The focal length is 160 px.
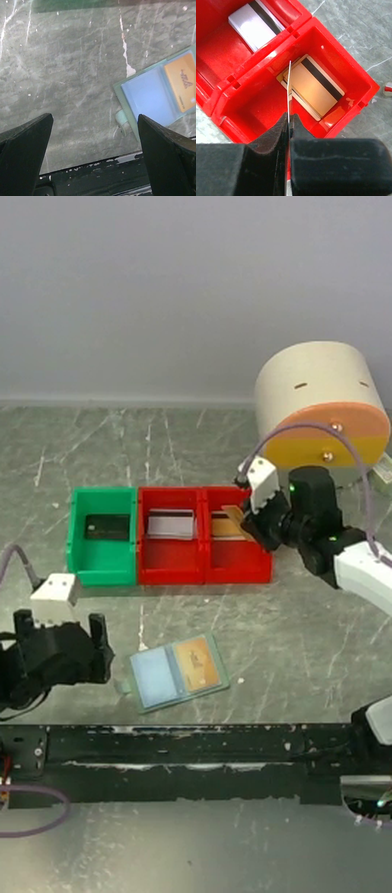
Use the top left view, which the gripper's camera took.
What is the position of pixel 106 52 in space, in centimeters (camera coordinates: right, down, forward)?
(1.3, -6.9, 24.2)

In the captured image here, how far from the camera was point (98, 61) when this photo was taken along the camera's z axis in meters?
0.241

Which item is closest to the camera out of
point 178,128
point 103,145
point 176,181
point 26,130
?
point 176,181

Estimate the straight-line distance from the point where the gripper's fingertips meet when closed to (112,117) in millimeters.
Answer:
103

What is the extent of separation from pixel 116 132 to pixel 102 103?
0.174 ft

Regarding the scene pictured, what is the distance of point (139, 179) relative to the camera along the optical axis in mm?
265

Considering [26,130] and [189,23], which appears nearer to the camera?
[26,130]

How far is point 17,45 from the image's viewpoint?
21.7 cm

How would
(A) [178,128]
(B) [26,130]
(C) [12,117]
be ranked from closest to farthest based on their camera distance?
1. (B) [26,130]
2. (C) [12,117]
3. (A) [178,128]

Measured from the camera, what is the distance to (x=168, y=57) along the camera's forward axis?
25.8 centimetres

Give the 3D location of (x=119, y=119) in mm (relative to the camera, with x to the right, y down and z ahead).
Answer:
(34, 34, 252)

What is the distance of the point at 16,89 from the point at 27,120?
46 millimetres

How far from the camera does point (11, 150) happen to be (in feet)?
0.272

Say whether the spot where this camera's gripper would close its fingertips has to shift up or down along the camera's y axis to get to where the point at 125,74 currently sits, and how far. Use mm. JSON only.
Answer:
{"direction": "up", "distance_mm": 57}

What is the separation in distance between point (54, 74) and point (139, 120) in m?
0.140

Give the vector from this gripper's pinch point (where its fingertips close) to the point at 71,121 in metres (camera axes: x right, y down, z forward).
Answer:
(-0.044, 0.016, 0.089)

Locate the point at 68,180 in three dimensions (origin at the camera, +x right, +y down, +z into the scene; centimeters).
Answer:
(-4.5, 12.5, 24.1)

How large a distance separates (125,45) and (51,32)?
0.112m

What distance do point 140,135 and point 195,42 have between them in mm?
224

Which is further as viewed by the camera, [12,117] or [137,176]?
[137,176]

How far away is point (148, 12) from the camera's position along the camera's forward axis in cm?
25.2

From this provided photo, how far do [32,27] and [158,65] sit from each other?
19.4cm

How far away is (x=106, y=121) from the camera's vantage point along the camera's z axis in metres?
0.249

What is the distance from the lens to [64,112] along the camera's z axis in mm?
235

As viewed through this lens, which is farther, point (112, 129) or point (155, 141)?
point (112, 129)

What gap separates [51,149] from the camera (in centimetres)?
23.5

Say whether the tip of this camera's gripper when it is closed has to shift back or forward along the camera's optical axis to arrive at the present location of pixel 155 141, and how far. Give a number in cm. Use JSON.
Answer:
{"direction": "back", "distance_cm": 4.4}
